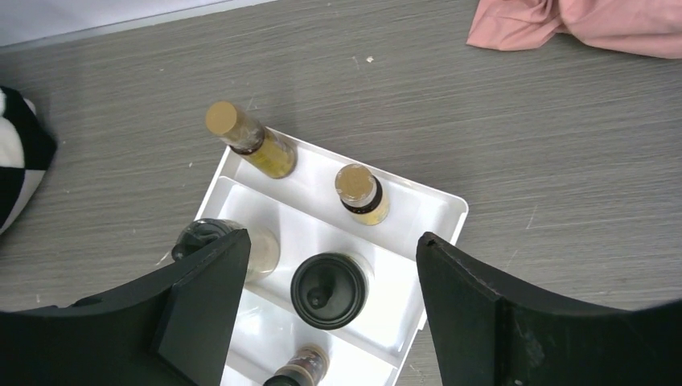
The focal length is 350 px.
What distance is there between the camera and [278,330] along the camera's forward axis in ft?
1.29

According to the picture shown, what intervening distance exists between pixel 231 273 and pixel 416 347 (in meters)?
0.30

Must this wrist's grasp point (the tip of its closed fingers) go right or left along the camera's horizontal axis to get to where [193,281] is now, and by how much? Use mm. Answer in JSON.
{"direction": "left", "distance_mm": 36}

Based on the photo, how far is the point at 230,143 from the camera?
11.56 inches

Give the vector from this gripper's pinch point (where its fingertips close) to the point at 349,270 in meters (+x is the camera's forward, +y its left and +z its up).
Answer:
(0.133, -0.013, -0.041)

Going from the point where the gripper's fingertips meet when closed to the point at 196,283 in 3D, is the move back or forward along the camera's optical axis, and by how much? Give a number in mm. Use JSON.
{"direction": "back", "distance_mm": 54}

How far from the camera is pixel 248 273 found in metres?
0.34

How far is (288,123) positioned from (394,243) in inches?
7.64

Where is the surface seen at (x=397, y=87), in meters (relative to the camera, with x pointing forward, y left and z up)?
(0.414, -0.073, 0.131)

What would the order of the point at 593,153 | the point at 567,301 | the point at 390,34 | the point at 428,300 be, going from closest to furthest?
1. the point at 567,301
2. the point at 428,300
3. the point at 593,153
4. the point at 390,34

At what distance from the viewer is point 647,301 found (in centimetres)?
33.9

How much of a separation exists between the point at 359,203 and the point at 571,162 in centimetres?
26.2

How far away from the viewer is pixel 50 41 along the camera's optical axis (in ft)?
1.70

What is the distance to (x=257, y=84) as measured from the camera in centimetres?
44.6

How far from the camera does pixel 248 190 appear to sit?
16.72 inches

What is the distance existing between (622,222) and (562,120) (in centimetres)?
12.2

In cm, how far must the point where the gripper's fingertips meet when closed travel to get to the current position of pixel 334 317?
15.1

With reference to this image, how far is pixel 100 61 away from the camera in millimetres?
494

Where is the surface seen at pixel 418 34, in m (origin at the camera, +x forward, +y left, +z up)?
(0.419, -0.099, 0.197)

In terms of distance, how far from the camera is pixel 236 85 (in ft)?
1.48

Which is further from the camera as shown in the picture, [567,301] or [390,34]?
[390,34]

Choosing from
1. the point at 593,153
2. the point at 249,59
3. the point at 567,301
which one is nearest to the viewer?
the point at 567,301

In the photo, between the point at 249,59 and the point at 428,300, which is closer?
the point at 428,300

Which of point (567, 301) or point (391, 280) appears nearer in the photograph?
point (567, 301)

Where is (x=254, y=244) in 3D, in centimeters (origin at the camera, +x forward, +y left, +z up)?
(34.8, 8.2, -4.7)

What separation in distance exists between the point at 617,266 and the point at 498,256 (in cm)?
11.4

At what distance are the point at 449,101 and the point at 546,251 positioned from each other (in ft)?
0.64
